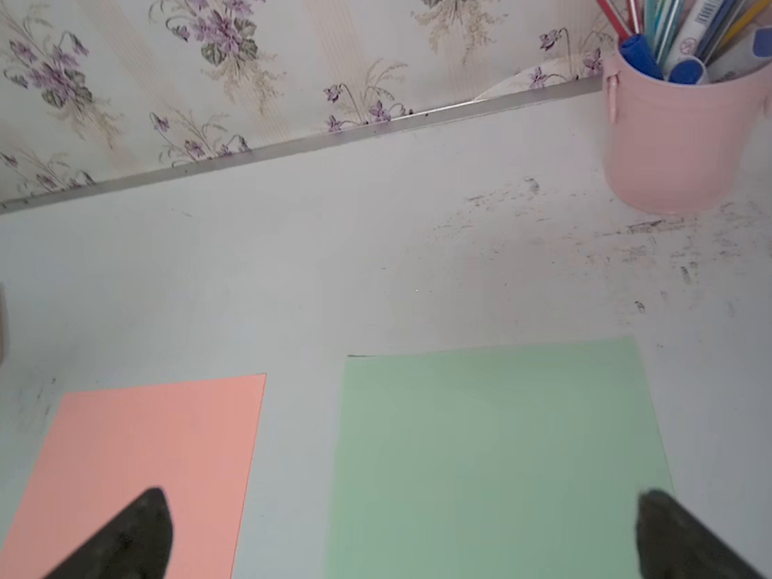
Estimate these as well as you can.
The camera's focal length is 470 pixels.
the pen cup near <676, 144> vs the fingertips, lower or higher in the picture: higher
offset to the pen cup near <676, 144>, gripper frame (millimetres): right 185 / up 5 / forward 247
